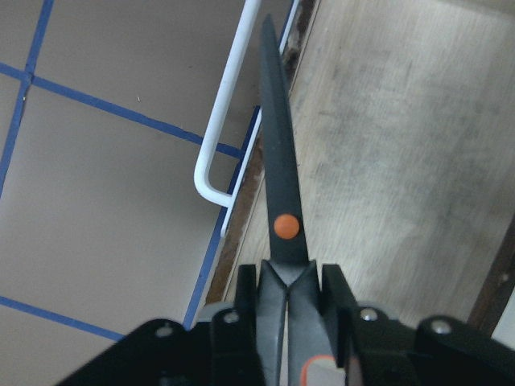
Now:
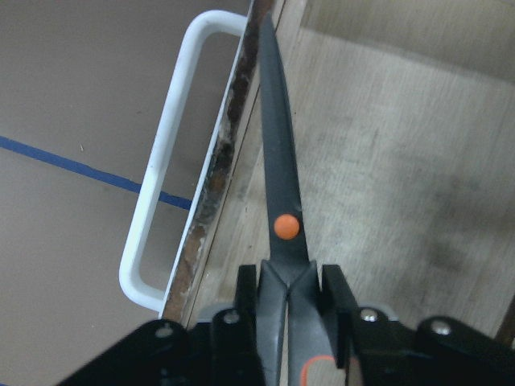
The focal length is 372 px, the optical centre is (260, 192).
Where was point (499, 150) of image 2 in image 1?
out of view
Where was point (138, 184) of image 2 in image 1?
[189, 132]
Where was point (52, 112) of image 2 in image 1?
[112, 67]
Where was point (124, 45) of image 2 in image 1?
[176, 6]
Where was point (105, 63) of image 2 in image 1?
[159, 23]
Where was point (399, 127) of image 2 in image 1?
[430, 59]
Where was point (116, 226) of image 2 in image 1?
[167, 169]
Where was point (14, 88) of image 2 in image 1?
[79, 45]
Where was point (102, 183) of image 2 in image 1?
[156, 131]
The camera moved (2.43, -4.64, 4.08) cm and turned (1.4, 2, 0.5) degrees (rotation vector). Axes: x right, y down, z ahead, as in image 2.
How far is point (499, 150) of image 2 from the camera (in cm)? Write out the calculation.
Same point in image 1: out of view, so can't triangulate
Depth by eye ~ 21.2 cm
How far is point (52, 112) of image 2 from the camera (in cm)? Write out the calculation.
Same point in image 1: (112, 67)
Lens distortion: small
Without the rotation = (112, 67) rotated by (-1.4, -2, -0.5) degrees = (97, 77)
Parallax in x = 97 - 52 = 45 px
Pixels from centre = 97 - 260 = -163 px
Depth = (focal length * move right - pixels from centre * move ahead) / parallax = (372 * 2.43 - (-163) * 4.08) / 45 = (903.96 - (-665.04)) / 45 = 1569 / 45 = 34.9 cm
